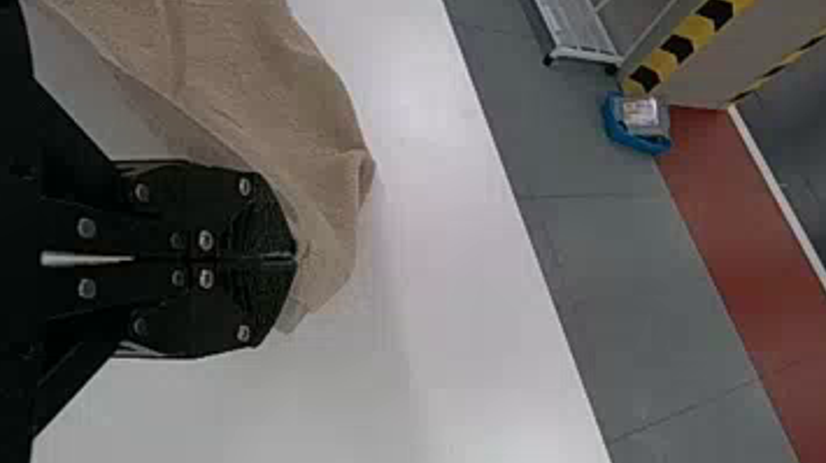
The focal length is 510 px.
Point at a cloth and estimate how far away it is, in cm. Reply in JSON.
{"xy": [231, 84], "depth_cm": 43.9}
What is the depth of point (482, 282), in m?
0.50
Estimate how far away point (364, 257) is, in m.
0.46
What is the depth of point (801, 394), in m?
2.00
